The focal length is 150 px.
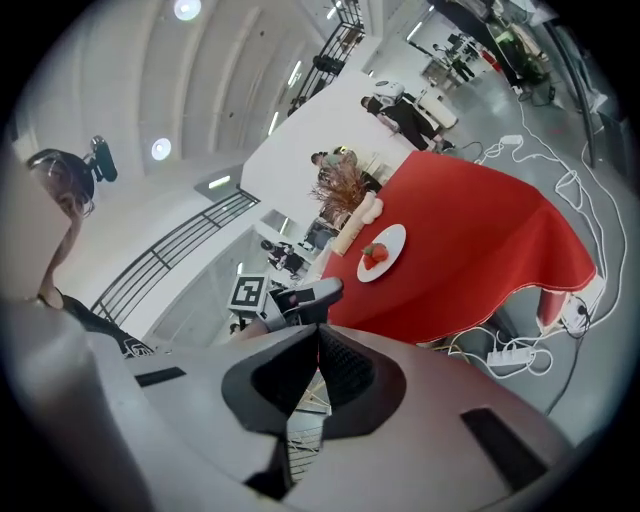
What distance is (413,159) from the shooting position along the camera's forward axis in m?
0.472

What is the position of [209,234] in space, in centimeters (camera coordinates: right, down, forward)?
(-259.1, -44.7, 306.6)

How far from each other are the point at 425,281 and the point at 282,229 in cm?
473.3

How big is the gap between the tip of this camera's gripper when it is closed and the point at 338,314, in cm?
27.4

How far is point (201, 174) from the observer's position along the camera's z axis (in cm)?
368.9

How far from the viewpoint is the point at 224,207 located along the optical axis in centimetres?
362.9

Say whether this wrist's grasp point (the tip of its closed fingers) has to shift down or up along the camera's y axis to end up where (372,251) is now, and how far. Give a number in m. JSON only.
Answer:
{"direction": "up", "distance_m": 0.057}

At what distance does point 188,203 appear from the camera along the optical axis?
3.121 metres

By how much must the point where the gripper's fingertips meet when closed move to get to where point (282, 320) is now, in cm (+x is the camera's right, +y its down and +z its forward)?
(-4.8, 4.4, 9.9)

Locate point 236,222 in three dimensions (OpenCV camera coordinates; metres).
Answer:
(-2.063, -0.767, 3.411)

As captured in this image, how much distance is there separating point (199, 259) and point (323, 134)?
3.540m

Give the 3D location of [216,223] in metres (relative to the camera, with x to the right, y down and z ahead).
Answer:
(-2.572, -0.747, 3.288)

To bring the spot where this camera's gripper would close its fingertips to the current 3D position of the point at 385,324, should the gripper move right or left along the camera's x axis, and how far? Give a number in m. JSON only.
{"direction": "right", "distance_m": 0.115}

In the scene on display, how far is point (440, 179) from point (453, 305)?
0.258 meters

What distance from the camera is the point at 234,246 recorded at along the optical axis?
3335 millimetres

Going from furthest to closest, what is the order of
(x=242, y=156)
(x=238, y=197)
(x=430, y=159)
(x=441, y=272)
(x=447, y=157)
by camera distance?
(x=242, y=156) → (x=238, y=197) → (x=430, y=159) → (x=447, y=157) → (x=441, y=272)

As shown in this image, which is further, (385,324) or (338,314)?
(338,314)

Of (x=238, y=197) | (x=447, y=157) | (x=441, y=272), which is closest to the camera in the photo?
(x=441, y=272)

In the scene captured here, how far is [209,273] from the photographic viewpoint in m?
3.013

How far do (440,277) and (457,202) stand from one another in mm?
128

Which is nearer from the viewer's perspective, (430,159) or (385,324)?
(385,324)

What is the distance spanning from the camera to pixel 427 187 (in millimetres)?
289

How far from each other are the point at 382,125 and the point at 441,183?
307.7 cm

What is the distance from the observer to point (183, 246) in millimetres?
2592

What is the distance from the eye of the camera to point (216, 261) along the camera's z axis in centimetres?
284.6

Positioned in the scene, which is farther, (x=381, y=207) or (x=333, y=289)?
(x=381, y=207)

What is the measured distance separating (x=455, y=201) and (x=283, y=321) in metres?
0.325
